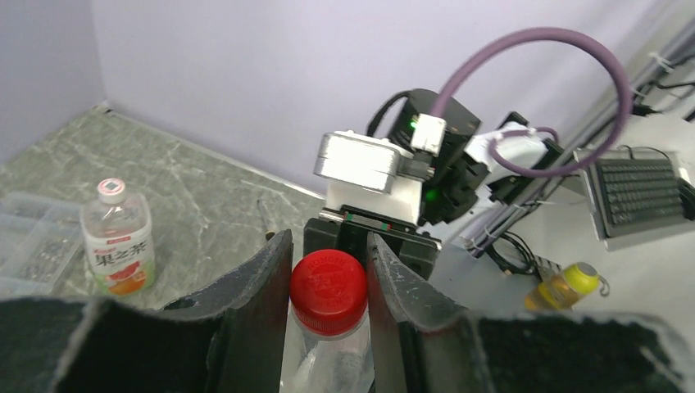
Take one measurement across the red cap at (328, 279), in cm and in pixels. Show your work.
Physical size ≈ 3.2 cm
Edges: (328, 249), (328, 335)
Size in pixels = 335 - 249 = 86 px
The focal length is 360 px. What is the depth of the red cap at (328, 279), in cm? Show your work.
Distance from the camera = focal length · physical size / size in pixels = 360 · 3.2 / 86 = 13.4 cm
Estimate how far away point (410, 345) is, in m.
0.055
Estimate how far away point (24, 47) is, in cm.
61.7
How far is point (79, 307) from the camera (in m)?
0.034
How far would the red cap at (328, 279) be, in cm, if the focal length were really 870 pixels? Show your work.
Distance from the camera = focal length · physical size / size in pixels = 870 · 3.2 / 86 = 32.4 cm
